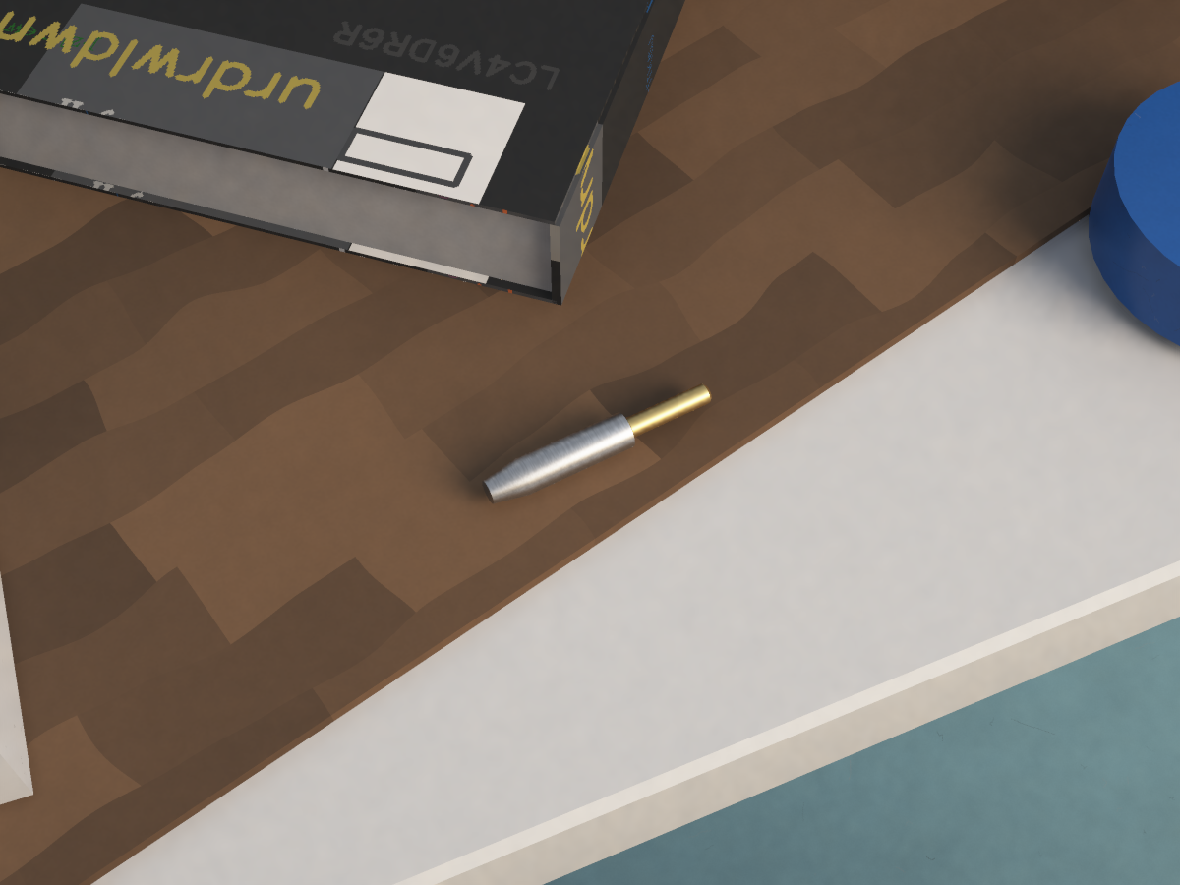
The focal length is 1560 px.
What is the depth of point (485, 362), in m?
0.307
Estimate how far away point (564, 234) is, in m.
0.301
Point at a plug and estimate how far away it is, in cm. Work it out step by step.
Location: (586, 447)
Edge pixels: (486, 493), (709, 391)
Apparent span = √((709 − 486)² + (493 − 391)²) = 245 px
Actual span ≈ 4.7 cm
Distance = focal length × actual span ÷ apparent span = 1560 × 4.7 ÷ 245 = 29.9 cm
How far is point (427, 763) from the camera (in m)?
0.265
